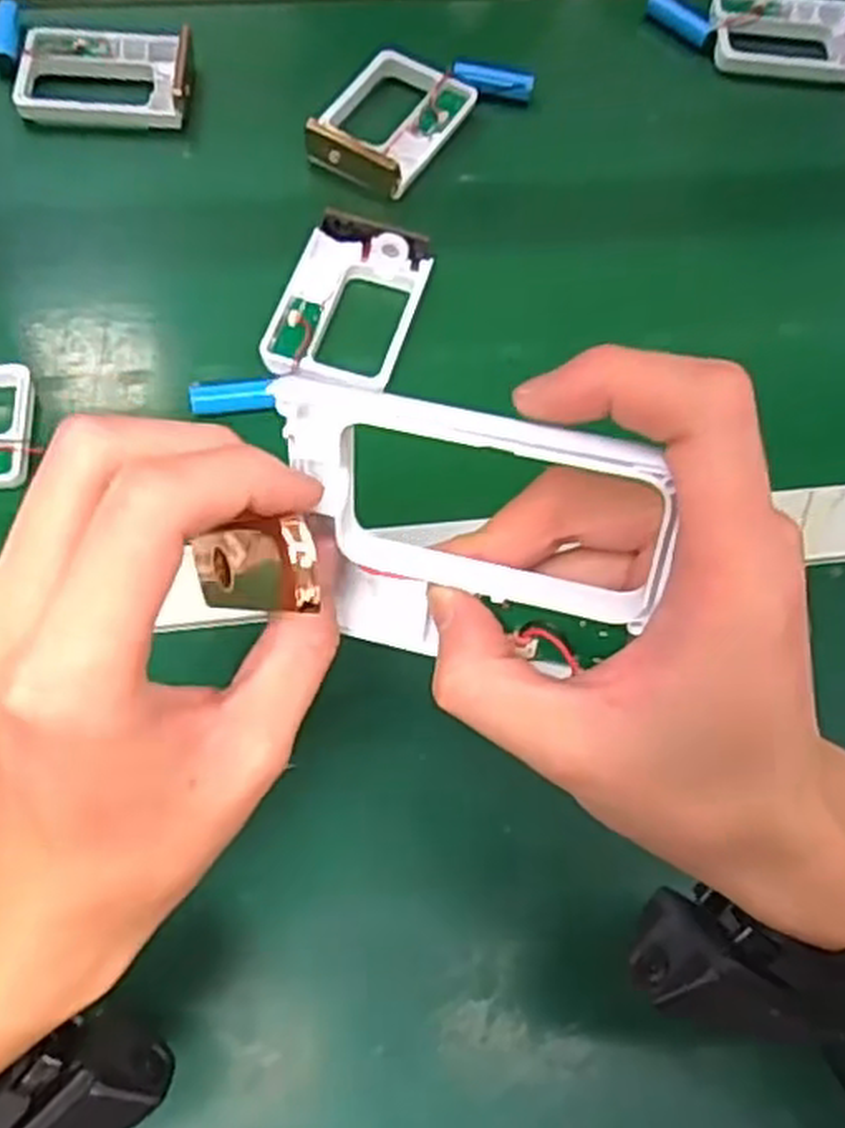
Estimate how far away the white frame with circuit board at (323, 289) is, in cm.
48.8
